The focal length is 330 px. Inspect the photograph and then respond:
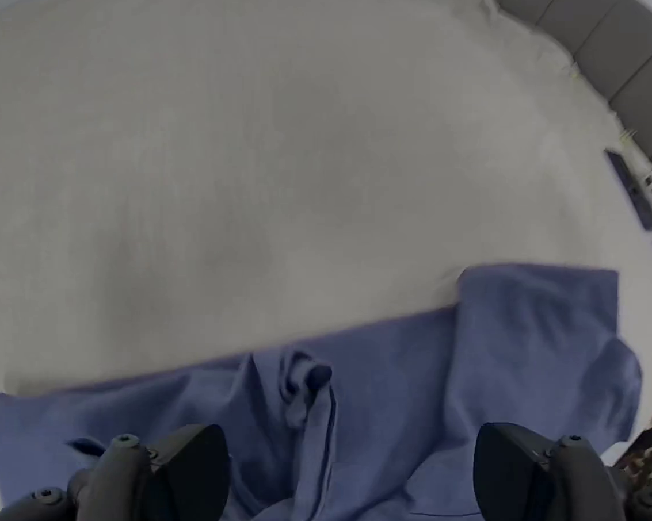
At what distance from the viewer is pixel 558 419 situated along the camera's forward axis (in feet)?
0.66

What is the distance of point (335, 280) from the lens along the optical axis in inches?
8.02

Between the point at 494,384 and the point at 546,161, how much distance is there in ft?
0.99

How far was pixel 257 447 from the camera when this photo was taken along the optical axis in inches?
5.86

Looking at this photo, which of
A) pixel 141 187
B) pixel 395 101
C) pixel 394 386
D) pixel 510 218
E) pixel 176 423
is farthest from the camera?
pixel 395 101

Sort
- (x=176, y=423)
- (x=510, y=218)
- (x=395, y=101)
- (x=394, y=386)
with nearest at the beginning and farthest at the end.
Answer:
(x=176, y=423), (x=394, y=386), (x=510, y=218), (x=395, y=101)

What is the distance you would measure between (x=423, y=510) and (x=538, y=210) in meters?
0.30

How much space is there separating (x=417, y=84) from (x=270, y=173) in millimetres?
226

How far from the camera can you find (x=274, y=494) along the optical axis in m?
0.14

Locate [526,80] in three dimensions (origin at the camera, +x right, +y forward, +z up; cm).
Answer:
(33.6, 43.5, 31.7)

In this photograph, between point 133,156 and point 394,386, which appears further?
point 133,156

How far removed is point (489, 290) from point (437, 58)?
1.140ft

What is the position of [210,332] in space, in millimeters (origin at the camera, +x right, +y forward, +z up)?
(-65, 173, -39)

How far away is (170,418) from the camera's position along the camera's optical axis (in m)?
0.15

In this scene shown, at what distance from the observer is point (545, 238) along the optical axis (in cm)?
27.3

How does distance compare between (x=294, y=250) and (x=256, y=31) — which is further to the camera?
(x=256, y=31)

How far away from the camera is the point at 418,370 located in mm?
185

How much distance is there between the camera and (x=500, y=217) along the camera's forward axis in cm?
26.7

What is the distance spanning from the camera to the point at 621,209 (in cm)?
35.1

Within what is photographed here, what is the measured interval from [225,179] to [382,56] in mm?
267

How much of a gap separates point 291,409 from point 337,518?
0.225 ft

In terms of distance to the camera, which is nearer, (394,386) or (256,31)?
(394,386)

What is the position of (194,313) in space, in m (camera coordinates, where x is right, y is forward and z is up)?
(-0.075, 0.176, -0.029)
